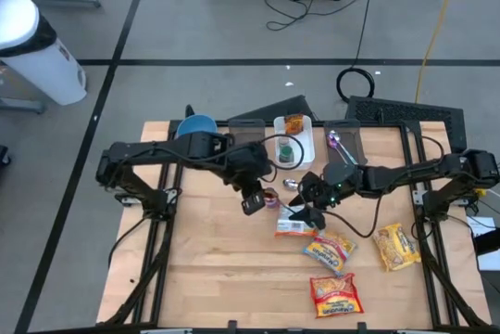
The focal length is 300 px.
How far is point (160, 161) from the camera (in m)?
0.62
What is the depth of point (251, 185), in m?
0.73
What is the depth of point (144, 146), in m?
0.62
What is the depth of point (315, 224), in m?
0.75
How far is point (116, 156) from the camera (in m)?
0.62
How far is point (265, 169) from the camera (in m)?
0.70
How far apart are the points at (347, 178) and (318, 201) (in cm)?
12.5
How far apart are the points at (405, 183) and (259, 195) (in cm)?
35.7
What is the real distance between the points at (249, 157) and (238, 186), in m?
0.13
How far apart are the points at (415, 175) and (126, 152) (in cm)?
64.9
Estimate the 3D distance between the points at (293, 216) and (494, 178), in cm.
48.8
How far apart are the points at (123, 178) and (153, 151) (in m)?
0.16
